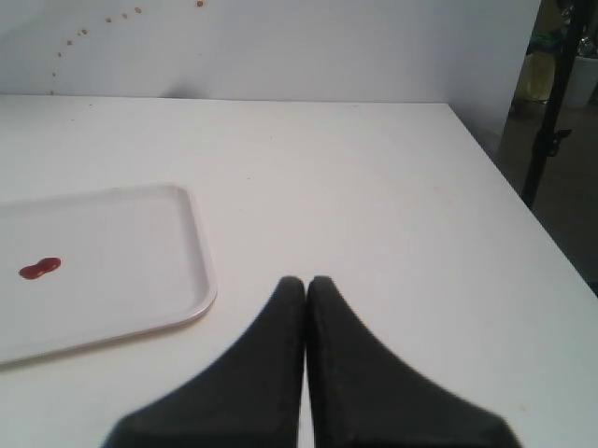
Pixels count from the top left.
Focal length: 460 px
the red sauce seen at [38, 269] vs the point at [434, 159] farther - The point at [434, 159].
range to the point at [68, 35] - 63.5 centimetres.
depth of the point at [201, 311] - 33.8 centimetres.
